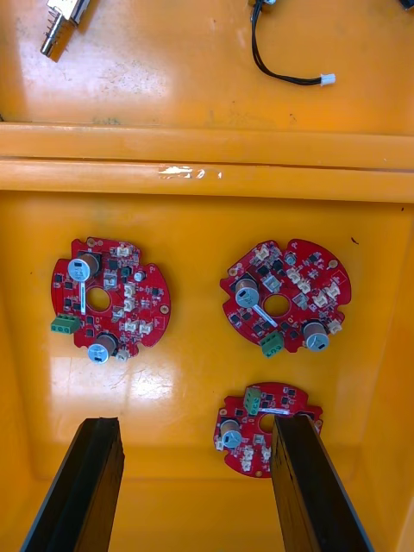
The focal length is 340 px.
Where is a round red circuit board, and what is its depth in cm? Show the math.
Position in the image: (134, 309)
Edges: (51, 279), (169, 314)
Apparent span = sqrt((169 - 51)^2 + (314 - 279)^2) = 123 px
True span ≈ 9.0 cm
Depth = focal length * true span / apparent span = 340 * 9.0 / 123 = 24.9 cm
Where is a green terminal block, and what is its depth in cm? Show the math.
Position in the image: (62, 323)
Edges: (52, 322), (79, 326)
Apparent span = sqrt((79 - 52)^2 + (326 - 322)^2) = 27 px
True span ≈ 1.9 cm
Depth = focal length * true span / apparent span = 340 * 1.9 / 27 = 23.9 cm
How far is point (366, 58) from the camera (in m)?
0.208
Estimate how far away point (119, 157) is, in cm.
16.3
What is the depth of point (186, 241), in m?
0.242
